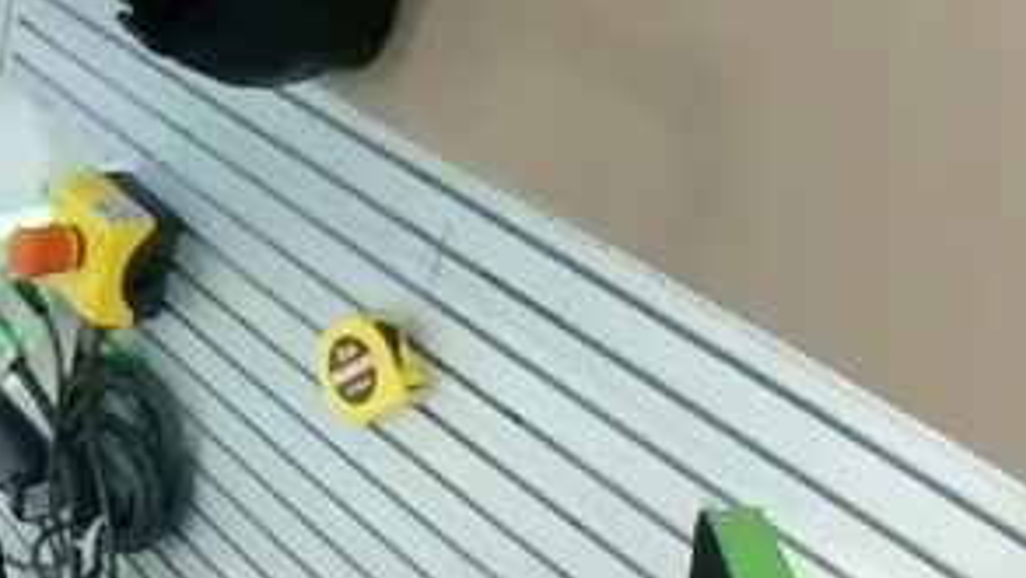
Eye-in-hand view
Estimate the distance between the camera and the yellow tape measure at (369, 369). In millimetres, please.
696 millimetres.
